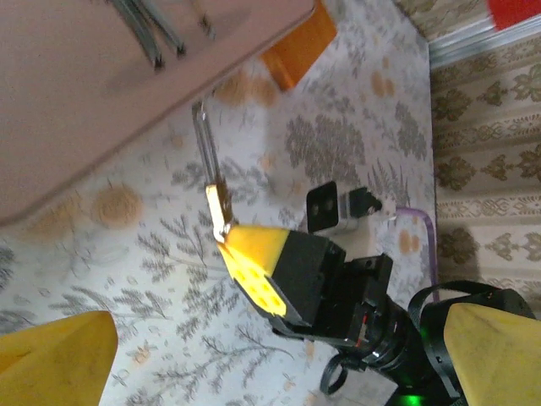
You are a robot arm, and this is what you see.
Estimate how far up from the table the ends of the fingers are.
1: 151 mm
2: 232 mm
1
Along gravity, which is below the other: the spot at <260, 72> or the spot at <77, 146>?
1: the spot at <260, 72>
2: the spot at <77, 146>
1
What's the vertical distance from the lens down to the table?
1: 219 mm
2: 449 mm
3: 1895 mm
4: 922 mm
1
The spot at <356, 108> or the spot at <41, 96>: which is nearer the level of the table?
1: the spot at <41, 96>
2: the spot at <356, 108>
2
